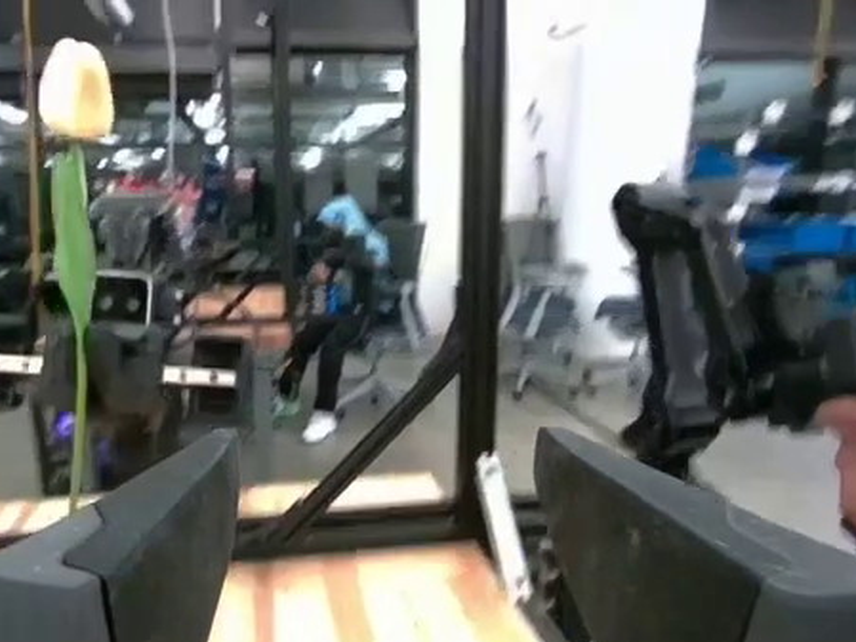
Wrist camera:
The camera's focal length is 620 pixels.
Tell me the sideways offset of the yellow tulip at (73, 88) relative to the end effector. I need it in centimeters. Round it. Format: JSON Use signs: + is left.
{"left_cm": 14}
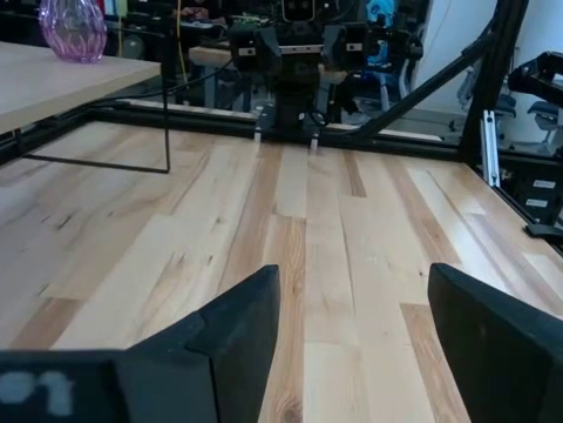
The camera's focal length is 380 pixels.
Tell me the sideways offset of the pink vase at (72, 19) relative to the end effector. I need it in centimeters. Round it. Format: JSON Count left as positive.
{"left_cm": 27}
